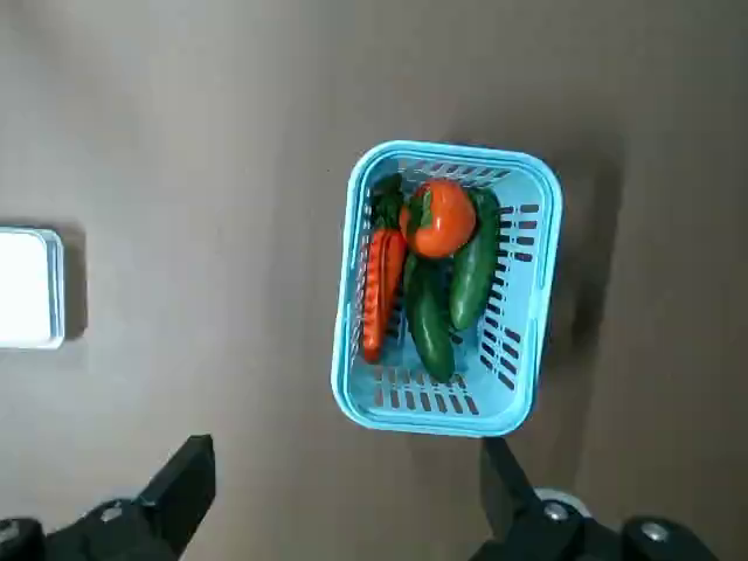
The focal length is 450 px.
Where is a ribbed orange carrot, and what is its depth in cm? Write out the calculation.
Pixel: (376, 293)
Edge pixels: (375, 360), (389, 228)
Apparent size = sqrt((389 - 375)^2 + (360 - 228)^2) = 133 px
Real size ≈ 16.4 cm
Depth = focal length * real size / apparent size = 450 * 16.4 / 133 = 55.5 cm
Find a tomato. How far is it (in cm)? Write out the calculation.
Pixel: (438, 219)
Edge pixels: (410, 247), (465, 192)
Apparent size = sqrt((465 - 410)^2 + (247 - 192)^2) = 78 px
Real size ≈ 8.5 cm
Depth = focal length * real size / apparent size = 450 * 8.5 / 78 = 49.0 cm
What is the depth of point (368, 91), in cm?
54.3
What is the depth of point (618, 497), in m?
0.620
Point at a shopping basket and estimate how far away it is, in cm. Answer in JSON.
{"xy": [531, 339], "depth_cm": 44.3}
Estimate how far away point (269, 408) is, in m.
0.595
